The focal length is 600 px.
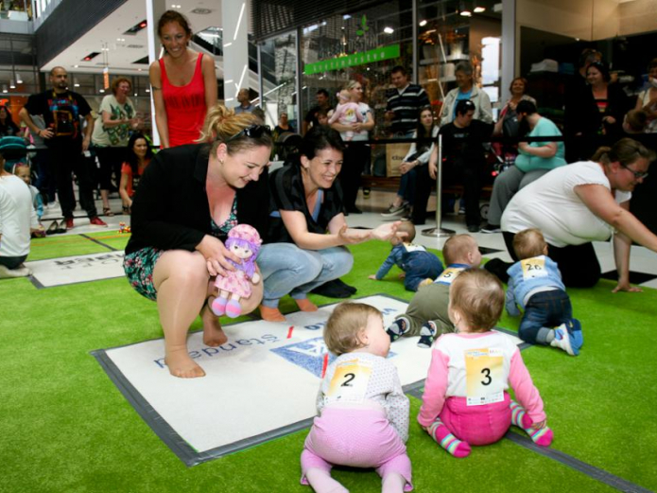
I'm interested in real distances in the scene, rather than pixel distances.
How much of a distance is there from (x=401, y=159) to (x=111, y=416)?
6041mm

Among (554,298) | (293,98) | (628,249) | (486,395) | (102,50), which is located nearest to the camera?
(486,395)

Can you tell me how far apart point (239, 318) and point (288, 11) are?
29.7ft

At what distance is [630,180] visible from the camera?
10.2ft

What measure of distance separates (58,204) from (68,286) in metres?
6.56

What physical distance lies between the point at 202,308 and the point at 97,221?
14.9ft

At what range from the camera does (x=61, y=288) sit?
3.68m

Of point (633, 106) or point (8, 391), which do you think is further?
point (633, 106)

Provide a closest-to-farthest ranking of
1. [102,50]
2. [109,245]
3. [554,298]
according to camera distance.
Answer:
1. [554,298]
2. [109,245]
3. [102,50]

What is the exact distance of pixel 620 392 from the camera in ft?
6.80

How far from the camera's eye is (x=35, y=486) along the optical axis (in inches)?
59.6

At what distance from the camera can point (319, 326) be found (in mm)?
2822

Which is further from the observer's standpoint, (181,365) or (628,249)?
(628,249)

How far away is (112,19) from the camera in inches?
563

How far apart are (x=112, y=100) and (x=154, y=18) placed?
6.27 feet

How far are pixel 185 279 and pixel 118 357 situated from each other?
60 cm

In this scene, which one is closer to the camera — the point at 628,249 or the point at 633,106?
the point at 628,249

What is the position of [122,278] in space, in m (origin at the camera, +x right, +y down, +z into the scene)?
(-1.36, 0.21, 3.95)

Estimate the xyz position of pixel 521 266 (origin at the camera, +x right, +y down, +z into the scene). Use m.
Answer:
(0.90, 0.09, 2.80)

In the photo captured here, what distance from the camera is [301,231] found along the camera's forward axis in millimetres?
2812

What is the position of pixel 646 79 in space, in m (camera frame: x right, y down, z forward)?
(3.46, -1.81, 6.55)

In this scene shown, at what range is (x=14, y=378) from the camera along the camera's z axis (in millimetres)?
2234

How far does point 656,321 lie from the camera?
289cm
